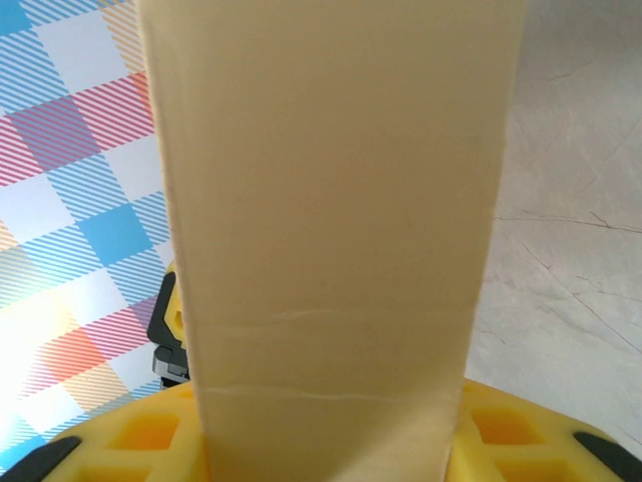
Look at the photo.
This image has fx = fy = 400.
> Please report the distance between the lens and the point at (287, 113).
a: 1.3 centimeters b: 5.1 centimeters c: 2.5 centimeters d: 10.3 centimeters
b
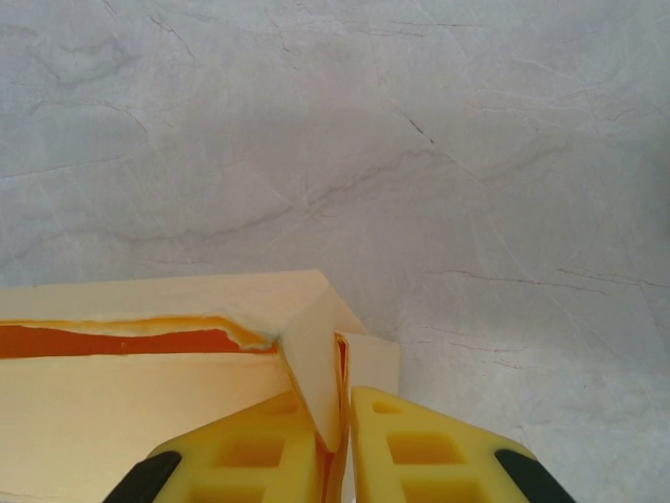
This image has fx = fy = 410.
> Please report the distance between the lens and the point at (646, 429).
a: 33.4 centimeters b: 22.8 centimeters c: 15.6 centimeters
c
